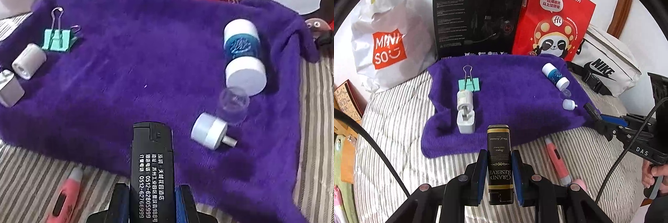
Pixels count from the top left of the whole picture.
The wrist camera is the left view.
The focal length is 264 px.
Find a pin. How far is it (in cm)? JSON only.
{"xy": [210, 132], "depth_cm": 18.8}
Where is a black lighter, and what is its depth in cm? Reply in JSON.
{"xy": [152, 202], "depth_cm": 11.5}
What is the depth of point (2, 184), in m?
0.213
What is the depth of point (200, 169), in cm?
19.4
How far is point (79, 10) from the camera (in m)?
0.328
